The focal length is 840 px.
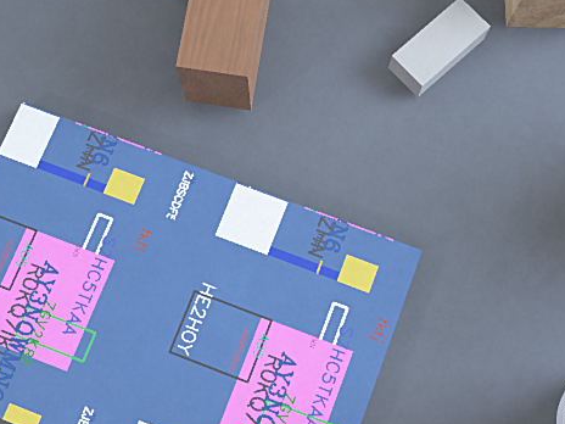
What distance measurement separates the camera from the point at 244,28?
0.463 metres

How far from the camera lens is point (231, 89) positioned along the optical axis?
47.7 centimetres

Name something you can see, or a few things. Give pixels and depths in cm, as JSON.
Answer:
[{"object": "block", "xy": [438, 46], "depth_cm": 49.6}, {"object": "book", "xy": [163, 319], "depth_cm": 46.2}]

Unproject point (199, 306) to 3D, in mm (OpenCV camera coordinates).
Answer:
(-46, 52, 464)

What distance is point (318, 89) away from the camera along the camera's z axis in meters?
0.508

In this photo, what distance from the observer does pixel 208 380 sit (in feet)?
1.489

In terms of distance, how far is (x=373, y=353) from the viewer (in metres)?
0.458

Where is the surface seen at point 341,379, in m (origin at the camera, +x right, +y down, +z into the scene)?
(0.032, 0.091, 0.454)

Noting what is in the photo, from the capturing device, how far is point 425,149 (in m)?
0.498

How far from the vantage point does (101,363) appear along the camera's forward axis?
1.497 ft

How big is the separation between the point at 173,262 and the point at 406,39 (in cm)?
19.5

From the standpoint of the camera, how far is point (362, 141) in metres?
0.499

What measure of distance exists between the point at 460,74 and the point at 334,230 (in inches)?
4.98
